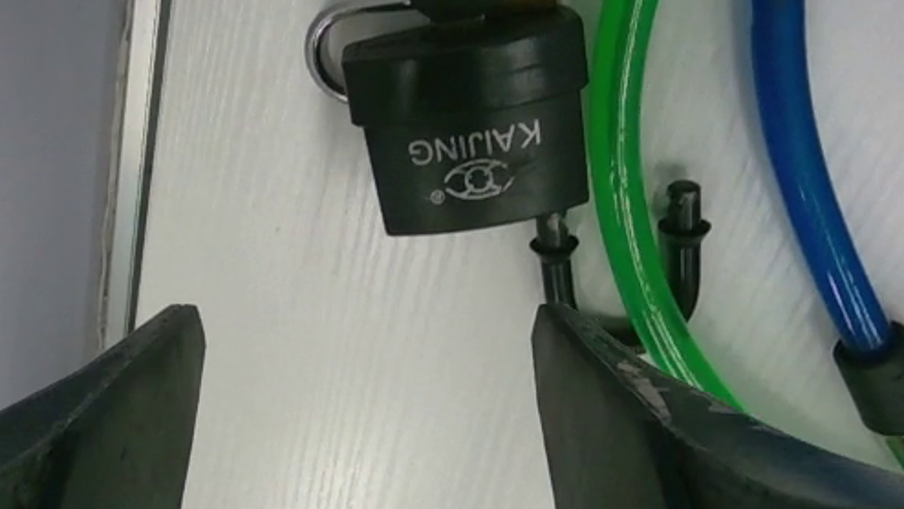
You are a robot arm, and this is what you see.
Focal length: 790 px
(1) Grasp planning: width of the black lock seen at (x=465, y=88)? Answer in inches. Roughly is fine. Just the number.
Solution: 2
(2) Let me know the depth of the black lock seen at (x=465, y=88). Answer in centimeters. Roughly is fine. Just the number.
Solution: 18
